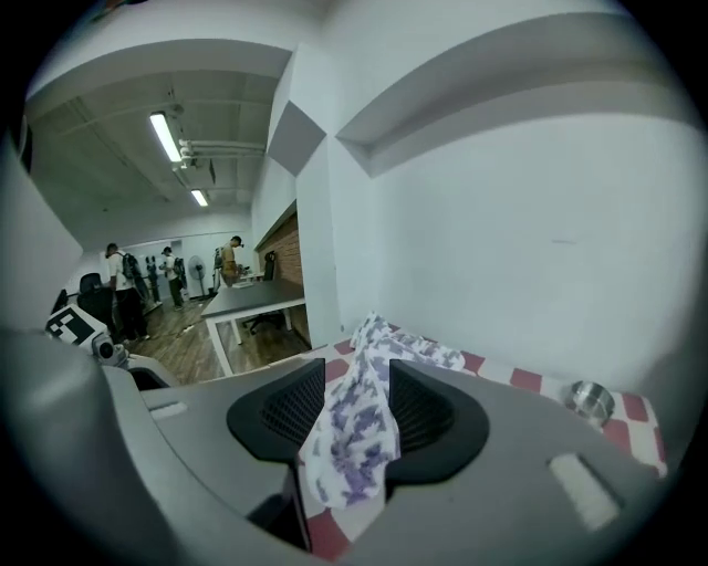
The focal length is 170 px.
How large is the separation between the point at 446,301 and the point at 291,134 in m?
0.880

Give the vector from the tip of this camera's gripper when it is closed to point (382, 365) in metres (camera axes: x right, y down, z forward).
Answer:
(0.053, 0.102, 0.171)

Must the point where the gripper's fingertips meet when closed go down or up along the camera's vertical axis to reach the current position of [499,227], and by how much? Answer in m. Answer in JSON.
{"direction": "up", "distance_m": 0.175}

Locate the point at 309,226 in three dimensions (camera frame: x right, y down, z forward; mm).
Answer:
(-218, -247, 736)

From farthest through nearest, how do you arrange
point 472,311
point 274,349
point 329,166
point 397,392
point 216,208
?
point 216,208, point 274,349, point 329,166, point 472,311, point 397,392

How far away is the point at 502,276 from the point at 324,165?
0.663 meters

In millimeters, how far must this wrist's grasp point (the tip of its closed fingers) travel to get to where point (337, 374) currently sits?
288

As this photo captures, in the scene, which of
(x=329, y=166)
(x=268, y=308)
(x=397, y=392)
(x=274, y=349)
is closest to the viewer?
(x=397, y=392)

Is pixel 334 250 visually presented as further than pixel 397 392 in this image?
Yes

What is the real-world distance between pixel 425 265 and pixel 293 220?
5.025 feet

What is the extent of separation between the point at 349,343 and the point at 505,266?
1.498 ft

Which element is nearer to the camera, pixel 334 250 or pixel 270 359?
pixel 334 250

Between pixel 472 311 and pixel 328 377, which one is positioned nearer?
pixel 328 377

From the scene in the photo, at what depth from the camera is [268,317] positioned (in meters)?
2.566

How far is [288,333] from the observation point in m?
2.342

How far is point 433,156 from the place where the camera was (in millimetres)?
401

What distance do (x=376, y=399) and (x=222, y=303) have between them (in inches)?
53.08

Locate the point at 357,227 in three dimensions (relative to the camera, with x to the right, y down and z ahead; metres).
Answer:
(0.006, -0.195, 0.606)

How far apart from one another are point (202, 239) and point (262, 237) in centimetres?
346.4

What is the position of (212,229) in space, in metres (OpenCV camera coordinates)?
(-4.559, -1.590, 4.216)

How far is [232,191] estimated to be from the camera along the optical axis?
3.788 metres

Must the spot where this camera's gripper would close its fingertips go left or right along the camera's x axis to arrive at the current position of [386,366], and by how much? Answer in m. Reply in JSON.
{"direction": "right", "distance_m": 0.061}

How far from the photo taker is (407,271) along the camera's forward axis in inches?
21.56

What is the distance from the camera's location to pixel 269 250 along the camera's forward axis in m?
3.100

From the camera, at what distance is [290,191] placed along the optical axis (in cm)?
113.7

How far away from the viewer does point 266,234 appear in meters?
2.521

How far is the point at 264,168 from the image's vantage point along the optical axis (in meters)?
2.094
